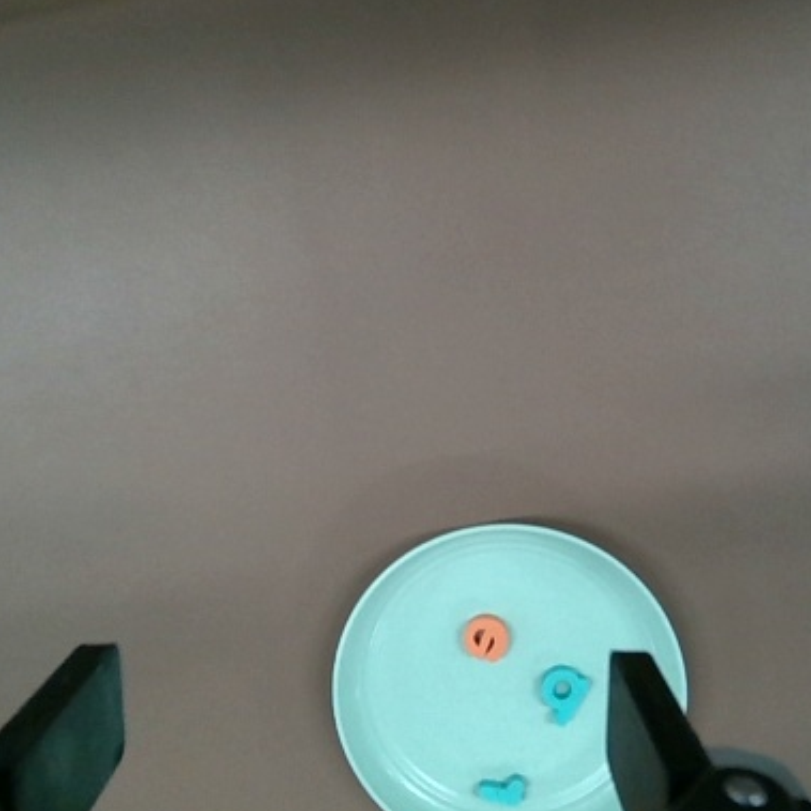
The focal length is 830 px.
(1) TCP to the plate at column 437, row 722, side/vertical/depth components (inches)? A rough figure will do. Answer in JSON. Count right and up and forward as positive.
Solution: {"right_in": 1, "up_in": -7, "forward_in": 12}
